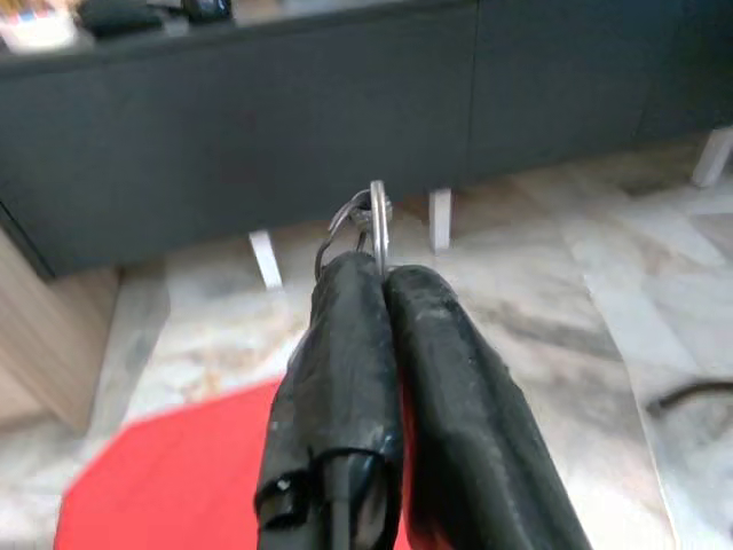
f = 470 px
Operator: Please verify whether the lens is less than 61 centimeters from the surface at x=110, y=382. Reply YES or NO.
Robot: NO
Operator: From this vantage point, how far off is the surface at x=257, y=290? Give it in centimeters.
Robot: 106.6 centimeters
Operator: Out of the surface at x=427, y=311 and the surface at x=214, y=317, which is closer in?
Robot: the surface at x=427, y=311
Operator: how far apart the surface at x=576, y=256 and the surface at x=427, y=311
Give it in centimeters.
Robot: 108.8 centimeters
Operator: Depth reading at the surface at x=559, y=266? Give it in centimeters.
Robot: 102.9 centimeters
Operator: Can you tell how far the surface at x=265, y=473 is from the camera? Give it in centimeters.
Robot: 6.2 centimeters
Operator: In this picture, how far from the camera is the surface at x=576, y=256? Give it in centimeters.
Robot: 105.0 centimeters
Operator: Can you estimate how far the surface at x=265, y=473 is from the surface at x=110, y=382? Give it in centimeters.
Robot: 98.8 centimeters
